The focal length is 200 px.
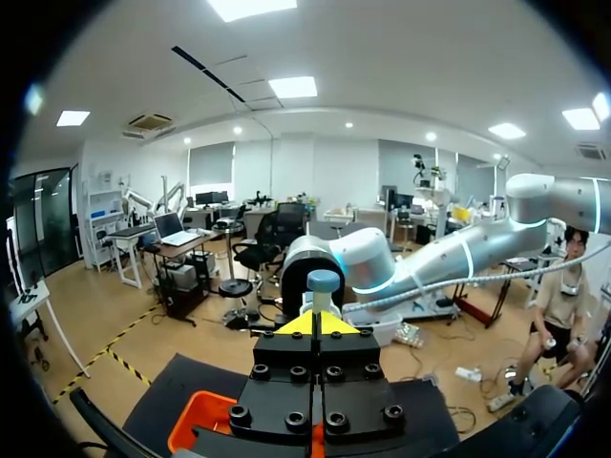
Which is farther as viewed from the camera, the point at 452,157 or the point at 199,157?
the point at 199,157

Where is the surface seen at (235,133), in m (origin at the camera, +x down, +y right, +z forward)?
(-2.421, -1.832, 3.941)

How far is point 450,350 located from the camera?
122.4 centimetres

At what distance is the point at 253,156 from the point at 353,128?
8.542 ft

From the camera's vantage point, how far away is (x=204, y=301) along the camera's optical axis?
1.937 m

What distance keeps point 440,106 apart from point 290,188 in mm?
3684

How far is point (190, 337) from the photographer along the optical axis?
1358 mm

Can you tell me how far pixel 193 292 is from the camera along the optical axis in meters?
1.949

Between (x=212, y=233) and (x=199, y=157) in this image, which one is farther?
(x=199, y=157)

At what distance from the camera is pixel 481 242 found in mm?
281

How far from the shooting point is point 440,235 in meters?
1.823

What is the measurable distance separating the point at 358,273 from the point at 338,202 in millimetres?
4652

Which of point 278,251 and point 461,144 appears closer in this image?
point 278,251

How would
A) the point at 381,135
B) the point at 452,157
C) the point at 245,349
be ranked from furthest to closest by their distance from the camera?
1. the point at 452,157
2. the point at 381,135
3. the point at 245,349

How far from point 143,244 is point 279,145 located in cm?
408.1

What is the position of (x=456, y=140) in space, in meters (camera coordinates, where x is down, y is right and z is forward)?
(-2.172, 3.143, 3.295)

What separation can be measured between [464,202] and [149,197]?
8.295 meters

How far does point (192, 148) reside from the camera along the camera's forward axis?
4.730m

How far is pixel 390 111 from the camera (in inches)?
109.74

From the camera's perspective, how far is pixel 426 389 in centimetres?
32.5

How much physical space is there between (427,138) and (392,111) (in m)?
1.549

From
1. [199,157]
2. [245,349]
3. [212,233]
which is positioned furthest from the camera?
[199,157]

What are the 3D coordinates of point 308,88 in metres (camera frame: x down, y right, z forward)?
(-1.997, -0.084, 2.150)
